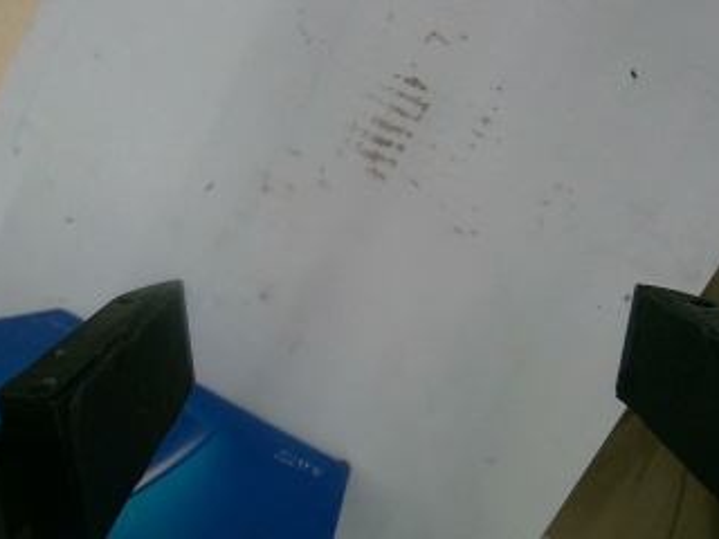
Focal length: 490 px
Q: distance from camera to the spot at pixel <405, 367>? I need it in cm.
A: about 34.4 centimetres
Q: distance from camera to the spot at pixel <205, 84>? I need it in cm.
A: about 34.1 centimetres
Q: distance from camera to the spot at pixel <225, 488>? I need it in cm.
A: about 26.7 centimetres
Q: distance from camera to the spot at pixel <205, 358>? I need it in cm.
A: about 35.4 centimetres
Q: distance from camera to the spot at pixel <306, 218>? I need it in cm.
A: about 34.2 centimetres
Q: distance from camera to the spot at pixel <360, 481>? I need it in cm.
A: about 35.3 centimetres
